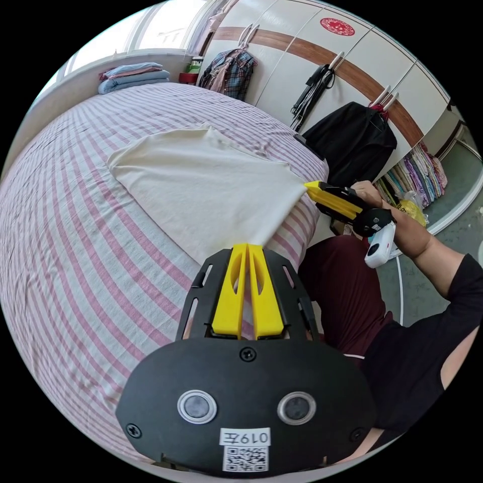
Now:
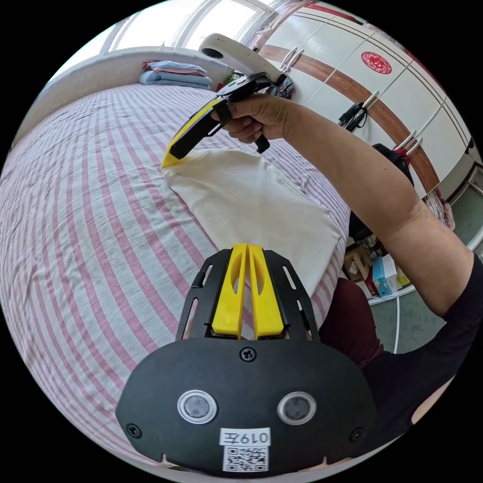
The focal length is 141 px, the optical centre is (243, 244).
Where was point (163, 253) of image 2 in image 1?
[109, 233]
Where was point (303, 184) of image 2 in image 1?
[262, 147]
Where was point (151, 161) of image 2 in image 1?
[102, 162]
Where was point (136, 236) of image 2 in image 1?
[89, 225]
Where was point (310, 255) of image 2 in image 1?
[259, 210]
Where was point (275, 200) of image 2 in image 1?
[218, 164]
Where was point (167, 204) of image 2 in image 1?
[113, 193]
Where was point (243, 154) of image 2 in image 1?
[183, 131]
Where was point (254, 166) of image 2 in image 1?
[197, 139]
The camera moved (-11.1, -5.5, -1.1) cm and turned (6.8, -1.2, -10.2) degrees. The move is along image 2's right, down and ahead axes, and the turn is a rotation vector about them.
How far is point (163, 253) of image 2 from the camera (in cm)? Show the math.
Match in image 1: (109, 233)
Lens distortion: too large to triangulate
Estimated depth ~ 21.3 cm
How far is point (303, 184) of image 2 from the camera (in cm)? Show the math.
Match in image 1: (262, 147)
Lens distortion: too large to triangulate
Estimated depth ~ 56.4 cm
